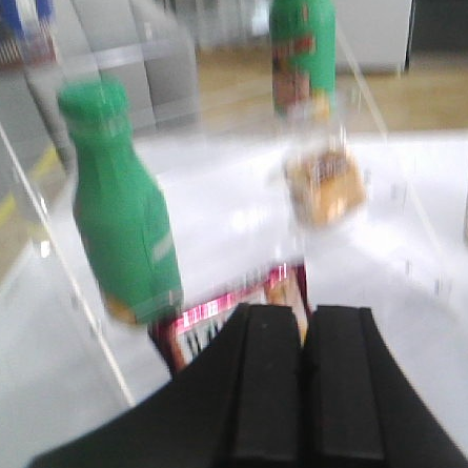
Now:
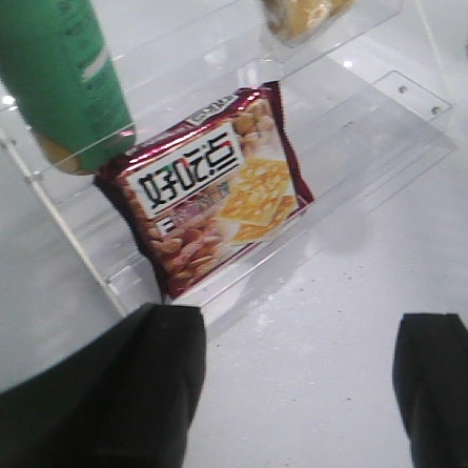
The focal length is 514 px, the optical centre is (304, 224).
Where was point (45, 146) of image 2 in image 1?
[110, 303]
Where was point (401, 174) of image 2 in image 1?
[410, 344]
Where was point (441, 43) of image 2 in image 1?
[444, 230]
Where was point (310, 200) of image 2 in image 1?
hidden
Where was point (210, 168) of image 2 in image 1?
hidden
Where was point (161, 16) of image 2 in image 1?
[207, 196]
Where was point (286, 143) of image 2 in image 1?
[309, 312]
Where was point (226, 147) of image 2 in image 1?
hidden
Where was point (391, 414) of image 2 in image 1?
out of view
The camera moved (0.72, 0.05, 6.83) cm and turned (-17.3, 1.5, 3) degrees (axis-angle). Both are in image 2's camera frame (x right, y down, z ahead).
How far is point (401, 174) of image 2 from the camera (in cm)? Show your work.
Match in image 1: (410, 344)
Lens distortion: small
Corrected for the turn = (410, 344) rotated by (17.3, -1.5, -3) degrees = (396, 181)
Disparity in y = 181 - 174 = 7 px, too small to triangulate
Depth by eye ~ 48.9 cm
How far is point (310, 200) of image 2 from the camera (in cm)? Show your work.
Match in image 1: hidden, so can't triangulate
Depth by eye ~ 45.2 cm
